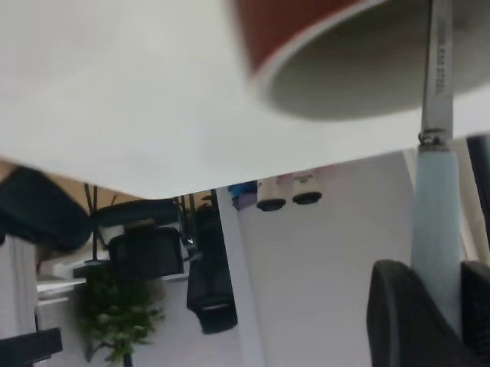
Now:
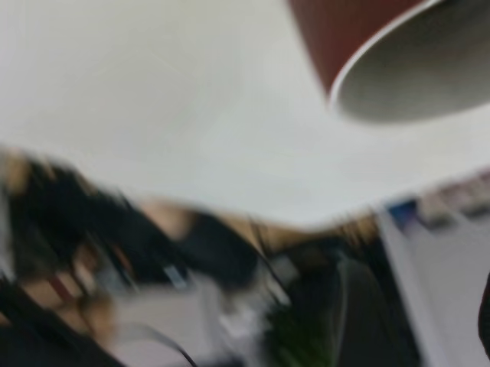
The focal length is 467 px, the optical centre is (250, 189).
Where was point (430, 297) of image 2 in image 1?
[254, 272]
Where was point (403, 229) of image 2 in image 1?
[239, 207]
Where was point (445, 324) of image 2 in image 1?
[262, 298]
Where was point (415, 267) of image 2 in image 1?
[244, 244]
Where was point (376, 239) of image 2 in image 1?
[210, 211]
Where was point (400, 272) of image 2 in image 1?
[231, 247]
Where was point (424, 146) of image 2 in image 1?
[287, 136]
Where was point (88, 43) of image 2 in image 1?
out of view
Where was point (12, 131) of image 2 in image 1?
out of view
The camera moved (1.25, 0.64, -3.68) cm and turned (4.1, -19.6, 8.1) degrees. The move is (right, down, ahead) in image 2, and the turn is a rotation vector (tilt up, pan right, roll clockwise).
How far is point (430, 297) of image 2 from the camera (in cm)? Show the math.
Same point in image 1: (254, 272)
Lens distortion: small
With the camera's turn undone = (254, 272) rotated by (-4.1, 19.6, -8.1) degrees = (437, 301)
Disparity in x = 437 - 430 = 7 px, too small to triangulate
Depth by eye ≈ 138.9 cm
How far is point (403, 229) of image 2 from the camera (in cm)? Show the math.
Same point in image 1: (239, 207)
Lens distortion: small
With the camera's turn undone = (239, 207) rotated by (-4.1, 19.6, -8.1) degrees = (409, 232)
Disparity in x = 409 - 403 = 6 px, too small to triangulate
Depth by eye ≈ 148.1 cm
